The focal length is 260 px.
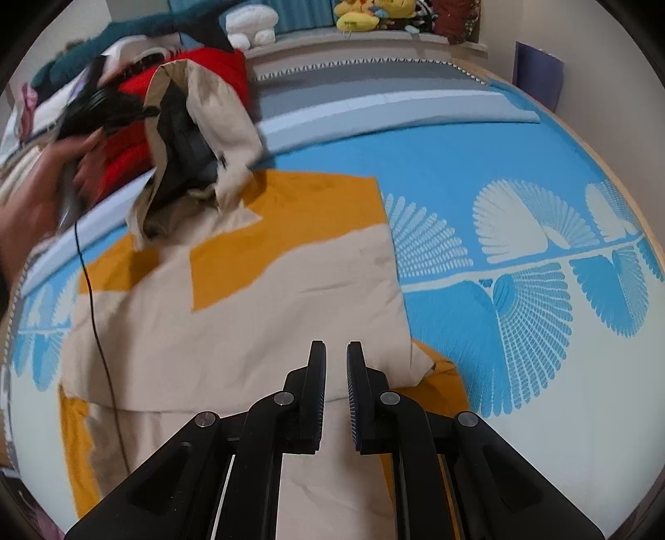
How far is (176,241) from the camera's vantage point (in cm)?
32.6

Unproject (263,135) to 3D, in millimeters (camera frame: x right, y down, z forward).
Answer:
(-141, -292, 441)

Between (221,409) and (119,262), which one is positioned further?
(119,262)

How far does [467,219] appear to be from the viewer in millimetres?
298

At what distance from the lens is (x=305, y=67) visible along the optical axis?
2.349 ft

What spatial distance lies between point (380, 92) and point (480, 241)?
506mm

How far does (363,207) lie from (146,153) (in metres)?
0.55

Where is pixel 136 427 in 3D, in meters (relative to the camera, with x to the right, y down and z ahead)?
(-0.239, 0.176, 0.203)

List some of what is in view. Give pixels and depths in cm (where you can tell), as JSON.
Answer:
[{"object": "blue patterned bed", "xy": [479, 165], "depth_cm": 35.2}, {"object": "black cable", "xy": [94, 324]}, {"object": "raised hood", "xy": [215, 121], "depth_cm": 32.9}]

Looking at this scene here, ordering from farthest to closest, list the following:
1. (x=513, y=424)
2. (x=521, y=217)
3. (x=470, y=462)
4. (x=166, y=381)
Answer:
(x=521, y=217), (x=166, y=381), (x=513, y=424), (x=470, y=462)

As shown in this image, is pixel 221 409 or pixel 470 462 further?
pixel 221 409

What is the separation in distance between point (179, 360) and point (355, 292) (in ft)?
0.69

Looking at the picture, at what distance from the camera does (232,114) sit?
341 mm

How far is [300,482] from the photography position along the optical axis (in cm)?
17.3

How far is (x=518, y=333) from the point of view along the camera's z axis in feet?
0.72

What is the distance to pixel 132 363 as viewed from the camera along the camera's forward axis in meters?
0.24

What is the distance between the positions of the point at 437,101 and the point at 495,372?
22.59 inches

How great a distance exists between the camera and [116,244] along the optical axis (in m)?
0.37
